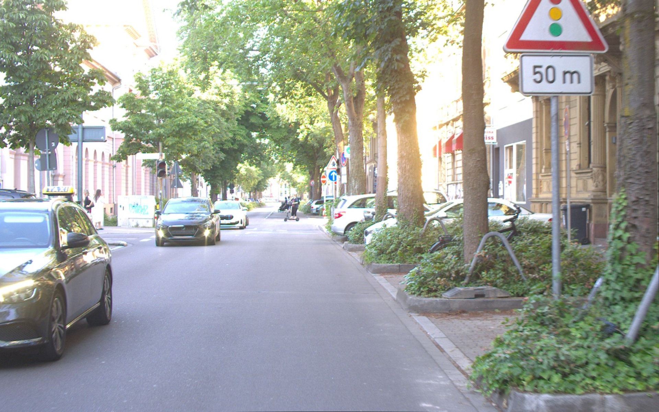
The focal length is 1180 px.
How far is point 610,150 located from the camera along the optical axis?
29978 millimetres

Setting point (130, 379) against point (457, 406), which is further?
point (130, 379)

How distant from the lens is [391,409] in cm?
841

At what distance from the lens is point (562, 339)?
28.9 feet

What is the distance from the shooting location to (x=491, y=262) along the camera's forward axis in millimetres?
15559

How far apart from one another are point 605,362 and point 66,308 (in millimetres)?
5042

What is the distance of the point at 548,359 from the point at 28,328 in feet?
14.6

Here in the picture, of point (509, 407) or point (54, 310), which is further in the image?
point (54, 310)

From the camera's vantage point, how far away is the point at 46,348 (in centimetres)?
1017

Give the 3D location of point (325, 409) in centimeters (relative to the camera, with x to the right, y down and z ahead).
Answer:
(-2, 148, 842)

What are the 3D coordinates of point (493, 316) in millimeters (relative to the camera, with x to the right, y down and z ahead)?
(2062, 1416, 14635)

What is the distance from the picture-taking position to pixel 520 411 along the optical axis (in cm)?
784

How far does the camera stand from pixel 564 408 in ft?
24.7

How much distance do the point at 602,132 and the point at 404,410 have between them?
24296 millimetres

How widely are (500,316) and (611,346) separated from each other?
627 centimetres

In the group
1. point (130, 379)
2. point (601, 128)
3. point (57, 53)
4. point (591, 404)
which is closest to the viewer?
point (591, 404)

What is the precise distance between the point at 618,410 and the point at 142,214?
49.9 metres

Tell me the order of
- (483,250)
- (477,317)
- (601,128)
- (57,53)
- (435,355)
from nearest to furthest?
(435,355), (477,317), (483,250), (57,53), (601,128)

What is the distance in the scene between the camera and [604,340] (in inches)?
333

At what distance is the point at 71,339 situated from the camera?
10835 millimetres

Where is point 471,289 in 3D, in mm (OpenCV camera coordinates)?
(1884, 1135, 15386)

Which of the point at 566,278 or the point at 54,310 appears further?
the point at 566,278

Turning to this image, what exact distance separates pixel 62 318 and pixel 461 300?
586cm
